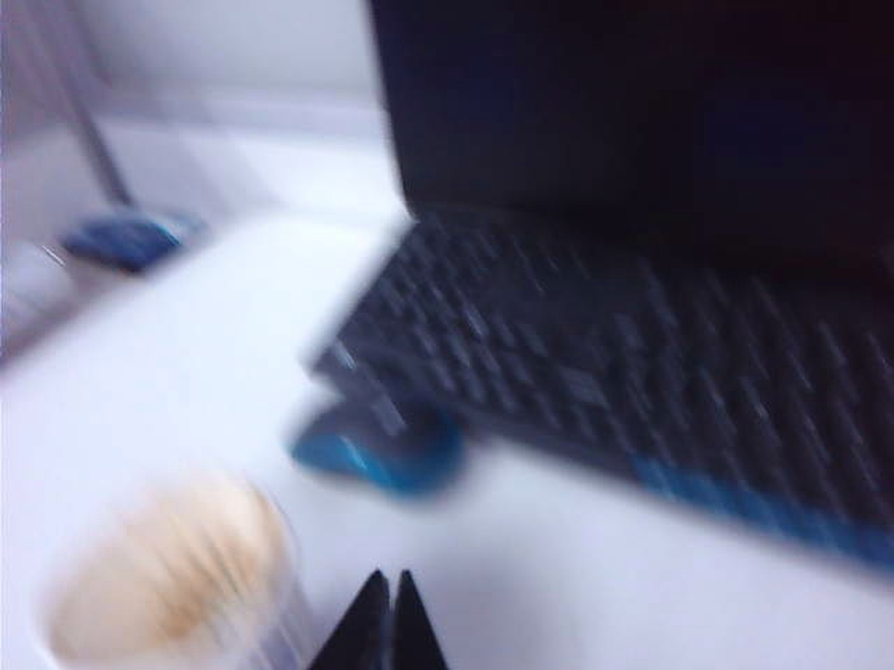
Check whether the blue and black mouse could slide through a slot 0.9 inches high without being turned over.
No.
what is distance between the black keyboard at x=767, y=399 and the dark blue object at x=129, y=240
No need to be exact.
24 inches.
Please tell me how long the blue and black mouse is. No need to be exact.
3 inches.
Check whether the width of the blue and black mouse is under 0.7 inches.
No.
